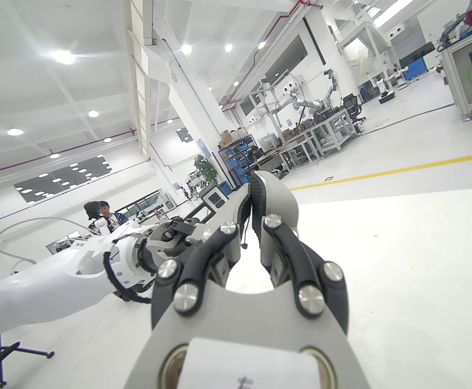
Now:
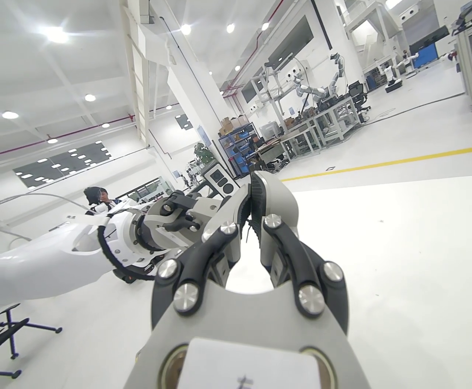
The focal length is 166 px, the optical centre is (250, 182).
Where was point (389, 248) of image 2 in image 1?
[383, 263]
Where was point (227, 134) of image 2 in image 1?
[226, 146]
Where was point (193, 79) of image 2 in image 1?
[193, 95]
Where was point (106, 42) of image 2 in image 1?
[111, 62]
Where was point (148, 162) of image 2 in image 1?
[148, 174]
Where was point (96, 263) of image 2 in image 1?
[98, 285]
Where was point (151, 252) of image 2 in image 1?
[152, 274]
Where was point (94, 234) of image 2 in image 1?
[98, 258]
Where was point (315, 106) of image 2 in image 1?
[311, 118]
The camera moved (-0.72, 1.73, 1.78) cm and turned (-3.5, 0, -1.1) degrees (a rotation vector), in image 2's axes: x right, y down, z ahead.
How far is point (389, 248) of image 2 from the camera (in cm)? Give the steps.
In image 1: (383, 263)
Lens distortion: small
Corrected for the turn = (383, 263) rotated by (3.5, 0, 1.1) degrees = (378, 253)
Shift in x = 378 − 389 = -11 px
Pixels from centre = 378 − 250 = 128 px
Depth = (focal length × move right − pixels from centre × move ahead) ÷ shift = (166 × (-0.72) − 128 × 1.78) ÷ (-11) = (-119.52 − 227.84) ÷ (-11) = -347.36 ÷ (-11) = 31.6 cm
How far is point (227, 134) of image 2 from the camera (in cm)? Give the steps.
In image 1: (226, 146)
Lens distortion: small
Corrected for the turn = (226, 146) rotated by (3.5, 0, 1.1) degrees = (226, 135)
Shift in x = 226 − 227 = -1 px, too small to triangulate
Estimated depth ≈ 462.4 cm
